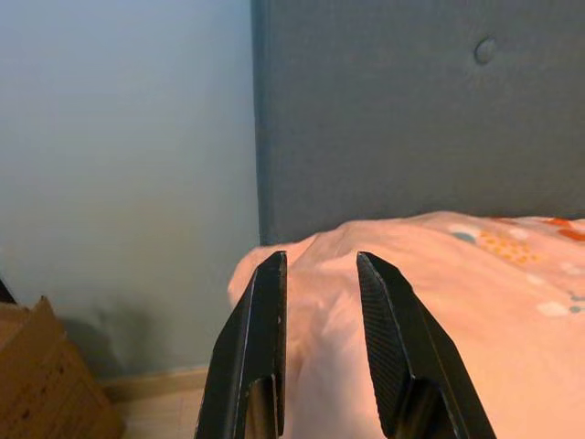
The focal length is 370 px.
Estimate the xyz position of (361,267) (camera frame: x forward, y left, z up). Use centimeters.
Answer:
(11.0, -2.0, -1.5)

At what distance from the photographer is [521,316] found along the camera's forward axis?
323mm

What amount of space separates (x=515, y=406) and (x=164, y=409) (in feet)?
2.505

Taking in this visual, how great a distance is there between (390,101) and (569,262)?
0.250 m

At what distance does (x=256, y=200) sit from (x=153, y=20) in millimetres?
258

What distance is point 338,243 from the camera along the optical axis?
1.389ft

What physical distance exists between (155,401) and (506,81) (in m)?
0.884

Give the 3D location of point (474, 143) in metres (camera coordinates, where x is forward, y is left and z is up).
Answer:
(0.433, -0.209, 0.084)

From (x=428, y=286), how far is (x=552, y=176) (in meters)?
0.277

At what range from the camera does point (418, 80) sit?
1.234 feet

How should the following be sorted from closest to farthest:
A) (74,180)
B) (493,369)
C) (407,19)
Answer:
(493,369) → (407,19) → (74,180)

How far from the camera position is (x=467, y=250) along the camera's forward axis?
0.389 m

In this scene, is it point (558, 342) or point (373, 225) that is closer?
point (558, 342)

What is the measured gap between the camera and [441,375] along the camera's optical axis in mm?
69

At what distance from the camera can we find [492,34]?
0.361 metres

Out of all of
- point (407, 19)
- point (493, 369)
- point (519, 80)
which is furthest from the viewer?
point (519, 80)

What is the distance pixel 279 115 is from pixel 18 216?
41.0cm

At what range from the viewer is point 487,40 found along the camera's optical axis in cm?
36.4

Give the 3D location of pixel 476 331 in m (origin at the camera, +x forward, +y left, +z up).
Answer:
(0.310, -0.151, -0.096)

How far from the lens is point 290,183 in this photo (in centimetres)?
42.5

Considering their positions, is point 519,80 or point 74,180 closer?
point 519,80

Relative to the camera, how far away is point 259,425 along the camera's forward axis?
70mm

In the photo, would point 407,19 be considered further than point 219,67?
No
